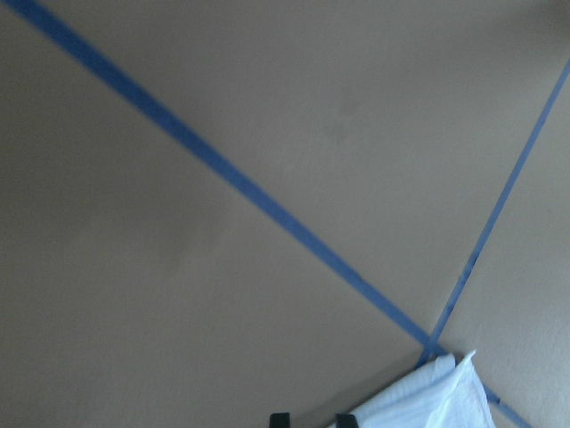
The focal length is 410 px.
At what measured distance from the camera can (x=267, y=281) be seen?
0.240m

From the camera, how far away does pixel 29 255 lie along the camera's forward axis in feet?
0.583

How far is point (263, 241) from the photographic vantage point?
237 mm

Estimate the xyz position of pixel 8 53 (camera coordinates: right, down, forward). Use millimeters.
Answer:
(-114, -67, 169)

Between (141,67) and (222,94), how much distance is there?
0.137 ft

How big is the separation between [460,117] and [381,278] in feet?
0.469

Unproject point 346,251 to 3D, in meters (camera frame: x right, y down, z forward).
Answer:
(0.039, 0.022, 0.269)

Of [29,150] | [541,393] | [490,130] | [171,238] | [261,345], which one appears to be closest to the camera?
[29,150]

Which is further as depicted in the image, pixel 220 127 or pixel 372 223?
pixel 372 223

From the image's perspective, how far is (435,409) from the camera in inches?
12.85

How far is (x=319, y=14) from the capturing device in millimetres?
247

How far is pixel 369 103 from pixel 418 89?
49 millimetres

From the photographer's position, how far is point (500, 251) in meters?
0.363

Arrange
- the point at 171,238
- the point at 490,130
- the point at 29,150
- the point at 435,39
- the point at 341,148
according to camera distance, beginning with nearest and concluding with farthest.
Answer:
the point at 29,150 < the point at 171,238 < the point at 341,148 < the point at 435,39 < the point at 490,130

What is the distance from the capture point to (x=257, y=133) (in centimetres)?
23.0

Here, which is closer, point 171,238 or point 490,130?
point 171,238

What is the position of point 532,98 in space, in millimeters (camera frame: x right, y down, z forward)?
(224, -107, 375)

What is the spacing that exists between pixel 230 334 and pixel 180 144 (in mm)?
107

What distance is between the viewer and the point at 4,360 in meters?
0.175

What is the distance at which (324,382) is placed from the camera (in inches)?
10.57

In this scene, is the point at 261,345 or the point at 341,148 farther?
the point at 341,148

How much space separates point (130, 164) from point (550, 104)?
1.276ft

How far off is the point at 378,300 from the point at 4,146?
23.3cm
